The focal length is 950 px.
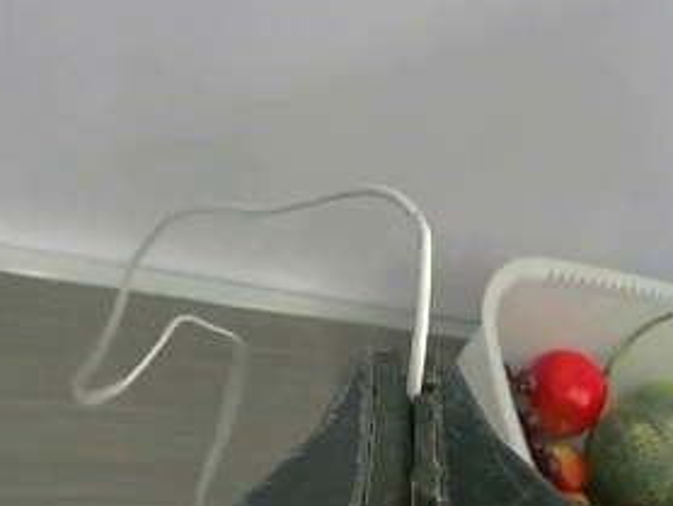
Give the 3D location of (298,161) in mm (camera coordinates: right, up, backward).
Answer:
(-28, 72, -759)

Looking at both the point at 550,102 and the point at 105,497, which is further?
the point at 550,102

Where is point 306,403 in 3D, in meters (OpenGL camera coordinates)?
(-0.024, -0.125, -0.797)

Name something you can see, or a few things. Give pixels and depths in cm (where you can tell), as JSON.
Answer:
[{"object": "thin white cable", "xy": [422, 274]}, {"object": "white tub", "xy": [620, 279], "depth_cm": 84.2}]

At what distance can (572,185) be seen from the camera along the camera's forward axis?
0.83 meters

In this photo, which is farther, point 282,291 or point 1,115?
point 282,291

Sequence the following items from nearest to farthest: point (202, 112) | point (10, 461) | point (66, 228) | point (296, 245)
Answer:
1. point (10, 461)
2. point (202, 112)
3. point (66, 228)
4. point (296, 245)

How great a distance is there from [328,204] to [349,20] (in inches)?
7.42

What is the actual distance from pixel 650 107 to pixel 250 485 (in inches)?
17.23

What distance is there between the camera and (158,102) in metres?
0.70

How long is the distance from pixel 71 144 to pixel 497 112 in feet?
1.06

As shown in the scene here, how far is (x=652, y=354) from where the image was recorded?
894 millimetres

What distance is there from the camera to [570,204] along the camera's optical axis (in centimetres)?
84.6

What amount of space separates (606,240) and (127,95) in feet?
1.53

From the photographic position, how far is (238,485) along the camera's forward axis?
721 millimetres

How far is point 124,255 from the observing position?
816 millimetres

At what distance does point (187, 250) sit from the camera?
2.705ft

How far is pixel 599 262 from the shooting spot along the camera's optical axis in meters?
0.92
